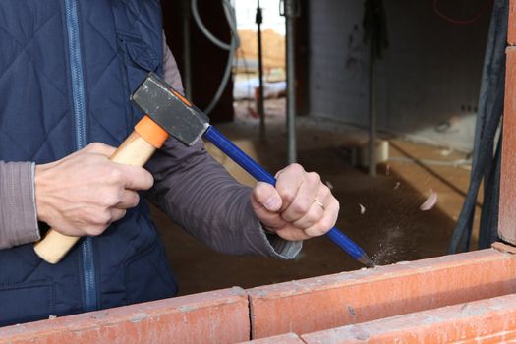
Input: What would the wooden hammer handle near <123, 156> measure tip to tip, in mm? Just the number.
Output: 239
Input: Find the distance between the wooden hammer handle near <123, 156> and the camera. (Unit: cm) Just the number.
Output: 133.7
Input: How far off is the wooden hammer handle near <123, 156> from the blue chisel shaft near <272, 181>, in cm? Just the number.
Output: 20.6
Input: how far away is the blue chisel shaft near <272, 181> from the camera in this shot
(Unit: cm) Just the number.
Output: 136.0
